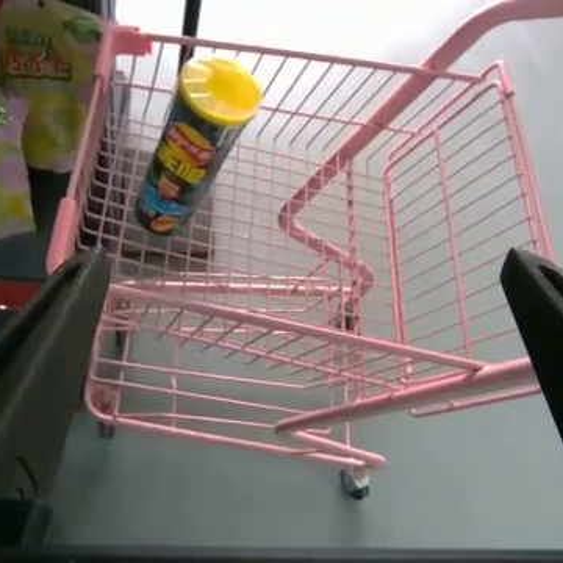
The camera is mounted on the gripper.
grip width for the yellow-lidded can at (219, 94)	61 millimeters.
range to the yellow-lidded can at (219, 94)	418 millimeters.
